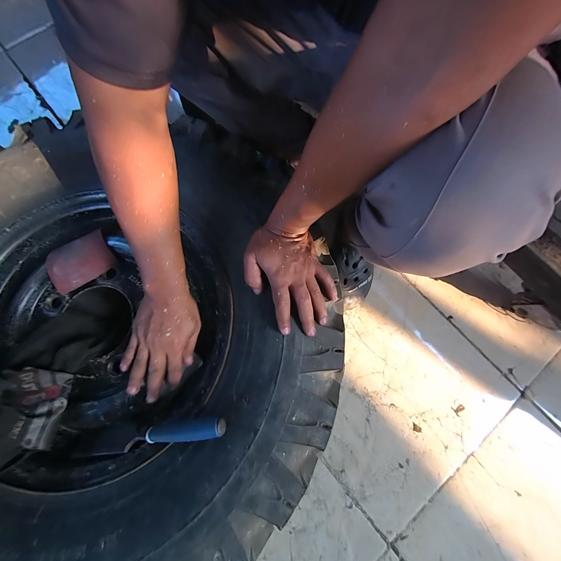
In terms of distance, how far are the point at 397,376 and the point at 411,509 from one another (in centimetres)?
24.0

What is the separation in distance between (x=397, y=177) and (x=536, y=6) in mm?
89

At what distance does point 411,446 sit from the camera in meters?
0.493

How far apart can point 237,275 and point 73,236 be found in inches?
13.35

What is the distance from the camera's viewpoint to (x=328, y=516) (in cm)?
46.7

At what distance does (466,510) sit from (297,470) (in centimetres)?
40.8

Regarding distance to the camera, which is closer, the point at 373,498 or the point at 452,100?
the point at 452,100

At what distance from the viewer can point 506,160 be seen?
0.144 m

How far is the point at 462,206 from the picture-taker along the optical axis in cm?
15.3

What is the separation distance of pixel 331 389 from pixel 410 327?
294mm

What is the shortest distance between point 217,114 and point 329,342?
42.3 centimetres

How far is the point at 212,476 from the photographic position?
0.984 ft

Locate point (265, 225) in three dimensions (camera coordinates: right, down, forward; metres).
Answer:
(-0.020, -0.076, 0.342)

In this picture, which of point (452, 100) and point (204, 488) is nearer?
point (452, 100)

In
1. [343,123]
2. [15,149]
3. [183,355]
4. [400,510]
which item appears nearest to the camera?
[343,123]

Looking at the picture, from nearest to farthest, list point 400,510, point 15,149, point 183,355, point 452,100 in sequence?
point 452,100, point 183,355, point 15,149, point 400,510

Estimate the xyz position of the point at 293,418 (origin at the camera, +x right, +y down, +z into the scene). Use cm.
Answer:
(1.7, 18.2, 32.2)

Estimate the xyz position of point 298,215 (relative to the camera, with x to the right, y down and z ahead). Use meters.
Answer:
(0.021, -0.077, 0.288)

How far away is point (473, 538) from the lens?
45.6 centimetres

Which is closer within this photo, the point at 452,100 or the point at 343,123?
the point at 452,100

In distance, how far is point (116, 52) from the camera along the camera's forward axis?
0.196 metres

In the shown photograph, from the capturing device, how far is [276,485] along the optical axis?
12.14 inches

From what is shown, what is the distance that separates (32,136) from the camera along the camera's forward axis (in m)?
0.420
